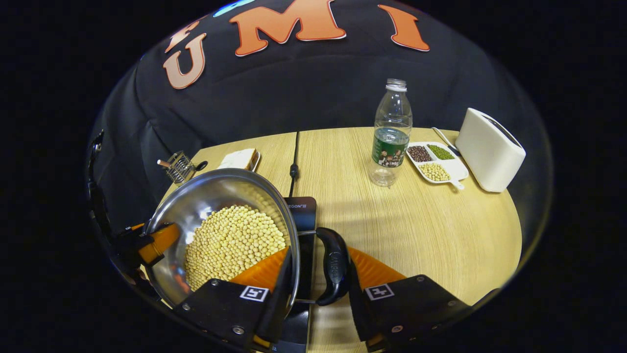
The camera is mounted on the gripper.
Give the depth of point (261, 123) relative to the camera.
0.526 m from the camera.
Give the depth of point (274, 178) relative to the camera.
0.356 m from the camera.
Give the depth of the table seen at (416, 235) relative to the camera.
0.209 m from the camera.
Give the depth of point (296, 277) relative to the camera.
0.086 m from the camera.
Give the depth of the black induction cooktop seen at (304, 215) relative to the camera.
0.226 m from the camera.
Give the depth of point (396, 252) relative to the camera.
0.198 m from the camera.
